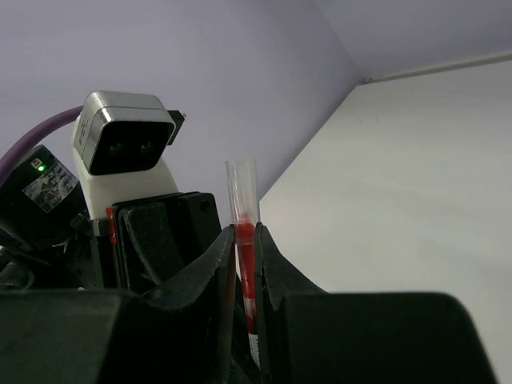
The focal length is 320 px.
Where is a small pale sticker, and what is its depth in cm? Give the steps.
Location: (52, 187)
Opposite edges: (35, 203), (67, 170)
Size in pixels = sqrt((67 - 35)^2 + (203 - 170)^2) = 46 px
Actual size: about 2.9 cm
Distance from the camera = focal length * actual size / size in pixels = 320 * 2.9 / 46 = 20.2 cm
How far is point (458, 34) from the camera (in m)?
0.569
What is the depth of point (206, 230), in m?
0.186
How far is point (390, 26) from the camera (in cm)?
65.3
